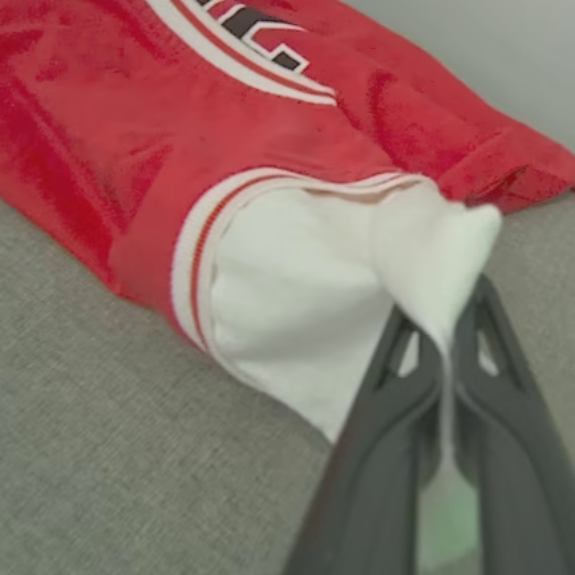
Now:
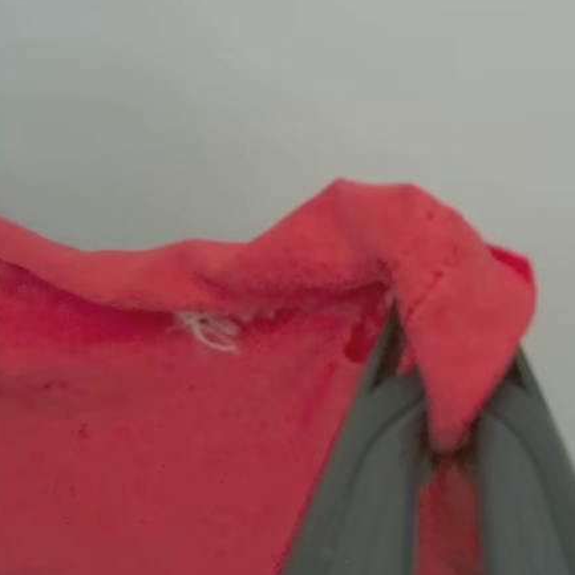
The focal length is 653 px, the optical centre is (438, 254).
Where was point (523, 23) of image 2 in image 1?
out of view
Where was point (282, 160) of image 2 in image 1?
out of view
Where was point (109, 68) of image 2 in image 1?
out of view
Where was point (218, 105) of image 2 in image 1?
out of view
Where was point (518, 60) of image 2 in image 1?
out of view
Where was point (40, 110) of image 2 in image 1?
out of view
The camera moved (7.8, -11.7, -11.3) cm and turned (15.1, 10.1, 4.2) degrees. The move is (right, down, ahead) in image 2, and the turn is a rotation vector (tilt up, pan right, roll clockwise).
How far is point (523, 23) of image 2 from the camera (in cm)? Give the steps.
Same point in image 1: out of view, so can't triangulate
Depth: about 39.1 cm
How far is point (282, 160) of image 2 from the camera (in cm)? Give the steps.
Same point in image 1: out of view, so can't triangulate
Depth: about 48.9 cm
